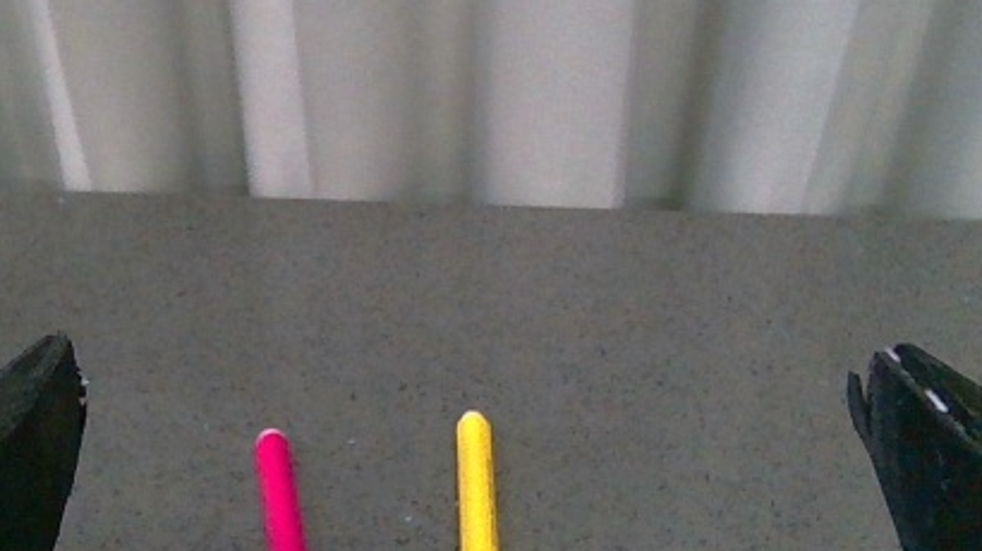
Q1. Which side of the fingers is the yellow marker @ [477, 461] on, and how far over (centimetres)?
A1. 3.7 right

Q2. How much does the wrist need to advance for the fingertips to be even with the yellow marker @ [477, 461] (centimetres)? Leave out the unit.
A2. 23.3

Q3. In the gripper frame, how far must I translate up or down so I'm aligned with the yellow marker @ [477, 461] (centimetres)?
A3. 27.1 down

